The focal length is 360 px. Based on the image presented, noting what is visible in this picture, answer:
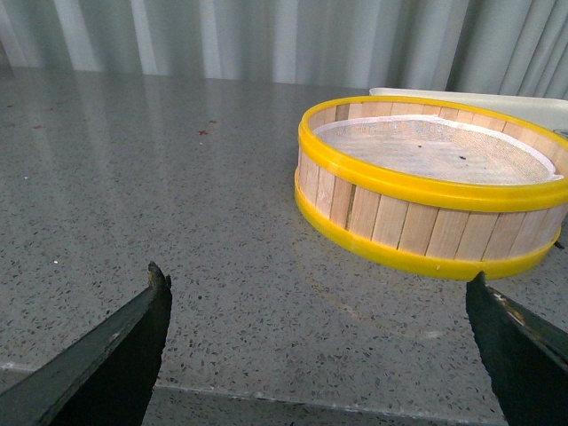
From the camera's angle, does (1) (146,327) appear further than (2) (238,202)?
No

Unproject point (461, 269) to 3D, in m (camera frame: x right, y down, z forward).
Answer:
(0.116, 0.033, 0.228)

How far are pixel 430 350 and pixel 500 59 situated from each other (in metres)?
0.70

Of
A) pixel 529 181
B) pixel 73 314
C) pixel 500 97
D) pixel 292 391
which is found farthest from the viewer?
pixel 500 97

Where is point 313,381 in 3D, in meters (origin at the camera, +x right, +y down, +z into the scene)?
(0.014, 0.078, 0.168)

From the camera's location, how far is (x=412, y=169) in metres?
0.31

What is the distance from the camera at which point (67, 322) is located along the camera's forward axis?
0.623 ft

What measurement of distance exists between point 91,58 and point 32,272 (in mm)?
687

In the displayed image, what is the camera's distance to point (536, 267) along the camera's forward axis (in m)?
0.25

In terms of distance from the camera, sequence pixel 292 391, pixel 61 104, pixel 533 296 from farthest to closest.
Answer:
pixel 61 104 → pixel 533 296 → pixel 292 391

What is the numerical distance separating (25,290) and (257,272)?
139mm

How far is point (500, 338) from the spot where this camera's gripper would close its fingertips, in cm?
4.7

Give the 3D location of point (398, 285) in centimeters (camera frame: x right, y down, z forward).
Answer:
(7.4, 4.3, 22.8)

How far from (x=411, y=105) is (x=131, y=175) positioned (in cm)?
30.2

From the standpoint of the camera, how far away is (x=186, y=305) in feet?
0.67

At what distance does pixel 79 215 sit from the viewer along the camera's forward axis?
27.8 cm

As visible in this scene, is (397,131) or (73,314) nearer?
(73,314)

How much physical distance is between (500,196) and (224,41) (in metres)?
0.66

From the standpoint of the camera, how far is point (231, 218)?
0.28 meters

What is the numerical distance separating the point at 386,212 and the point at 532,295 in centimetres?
10.8

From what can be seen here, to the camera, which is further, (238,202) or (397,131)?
(397,131)

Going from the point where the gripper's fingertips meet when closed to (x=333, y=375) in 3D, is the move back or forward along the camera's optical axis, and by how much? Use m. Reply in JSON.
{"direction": "forward", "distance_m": 0.070}

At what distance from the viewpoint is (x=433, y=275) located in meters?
0.23

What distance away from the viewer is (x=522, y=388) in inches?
3.11

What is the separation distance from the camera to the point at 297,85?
731mm

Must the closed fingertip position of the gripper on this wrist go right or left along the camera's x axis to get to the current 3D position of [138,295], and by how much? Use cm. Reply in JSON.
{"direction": "left", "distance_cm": 4.5}

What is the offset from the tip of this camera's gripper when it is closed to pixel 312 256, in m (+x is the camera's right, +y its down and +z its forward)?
(0.012, 0.006, 0.147)
